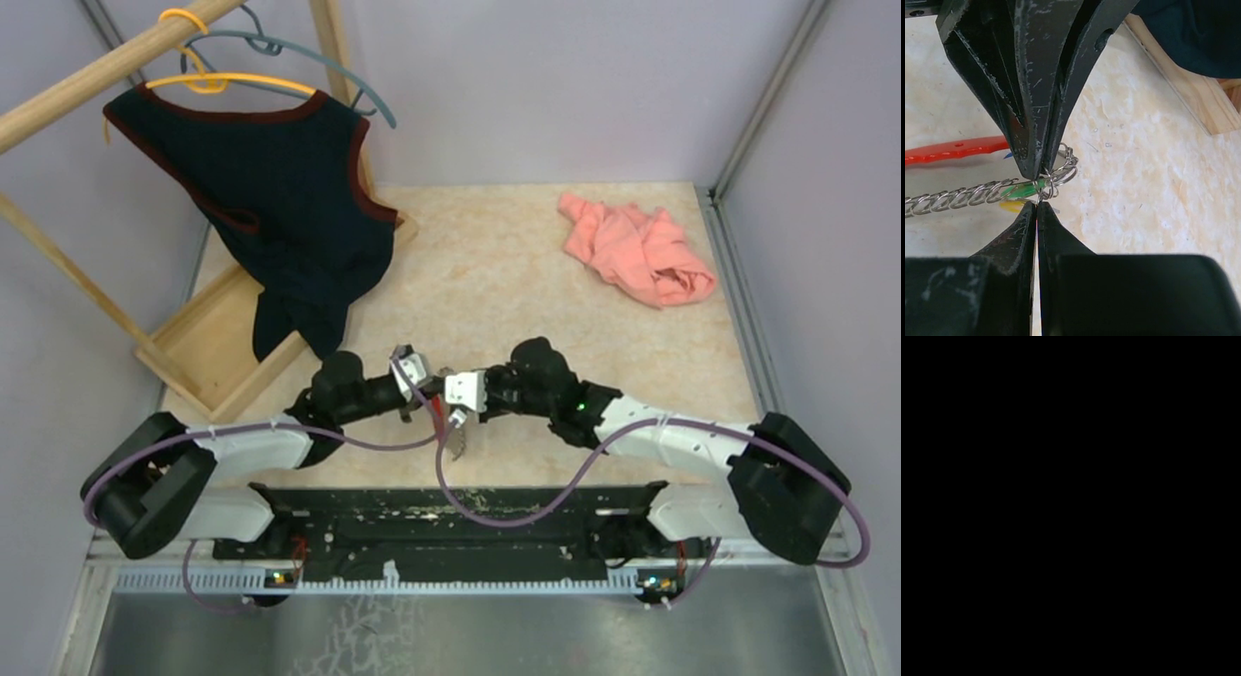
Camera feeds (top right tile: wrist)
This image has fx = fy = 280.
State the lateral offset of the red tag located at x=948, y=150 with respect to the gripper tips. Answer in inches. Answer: 2.7 inches left
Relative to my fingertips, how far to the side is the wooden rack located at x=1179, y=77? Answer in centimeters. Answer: 20.2 centimeters right
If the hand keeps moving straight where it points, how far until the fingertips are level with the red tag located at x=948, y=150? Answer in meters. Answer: approximately 0.065 meters
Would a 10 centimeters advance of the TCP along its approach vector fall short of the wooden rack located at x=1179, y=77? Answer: yes
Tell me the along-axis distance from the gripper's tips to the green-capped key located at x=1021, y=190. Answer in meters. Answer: approximately 0.008 meters
